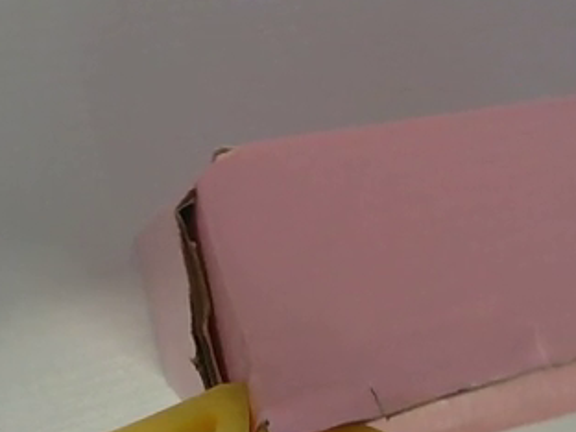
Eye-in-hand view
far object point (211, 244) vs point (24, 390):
point (24, 390)
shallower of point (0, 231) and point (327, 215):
point (327, 215)
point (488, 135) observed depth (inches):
4.0
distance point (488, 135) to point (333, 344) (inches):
1.5
